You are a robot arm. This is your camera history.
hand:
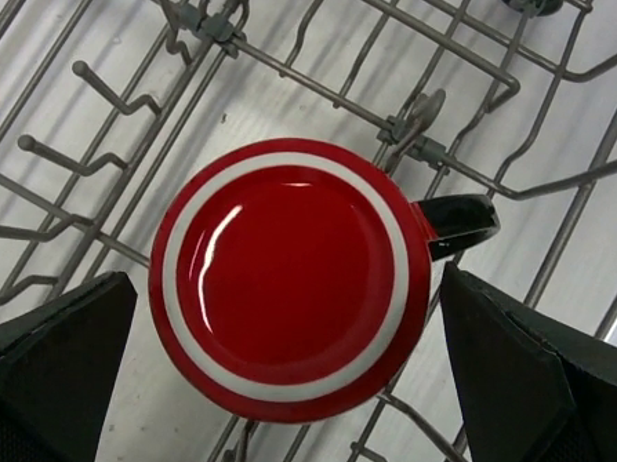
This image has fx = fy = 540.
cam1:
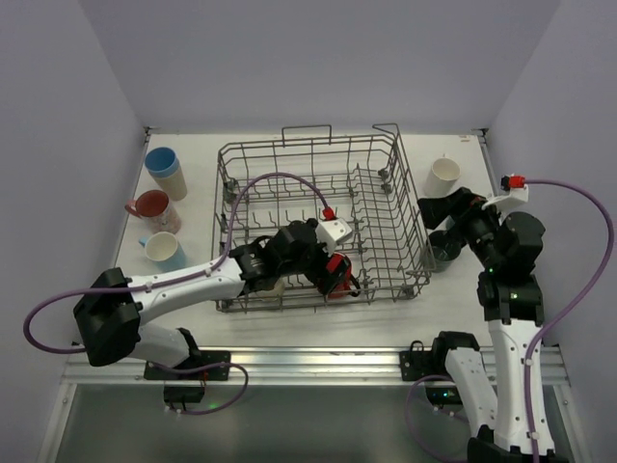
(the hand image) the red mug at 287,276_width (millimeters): 80
